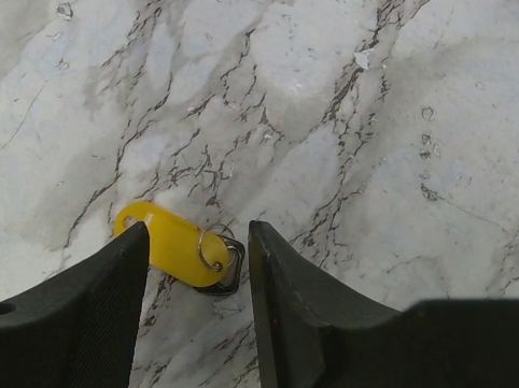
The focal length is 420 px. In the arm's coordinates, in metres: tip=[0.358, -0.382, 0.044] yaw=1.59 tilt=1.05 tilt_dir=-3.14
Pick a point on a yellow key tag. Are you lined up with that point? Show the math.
Yellow key tag: at (190, 254)
Where the gripper would land, going straight down: (199, 233)
Gap right in the picture: about -0.003 m
Gap up in the picture: about -0.008 m
Picture right, in the arm's axes = (cos(yaw), sin(yaw)) = (cos(1.59), sin(1.59)) = (-0.019, 1.000)
Picture up, in the arm's axes = (-sin(yaw), cos(yaw)) = (-1.000, -0.019)
Move = gap right * picture right + gap up * picture up = -0.003 * (-0.019, 1.000) + (-0.008) * (-1.000, -0.019) = (0.008, -0.003) m
Target = tip + move = (0.358, -0.382) + (0.008, -0.003) = (0.366, -0.385) m
Distance to move = sqrt(0.008^2 + (-0.003)^2) = 0.009 m
Lined up (within 0.02 m)? 0.009 < 0.02, so yes
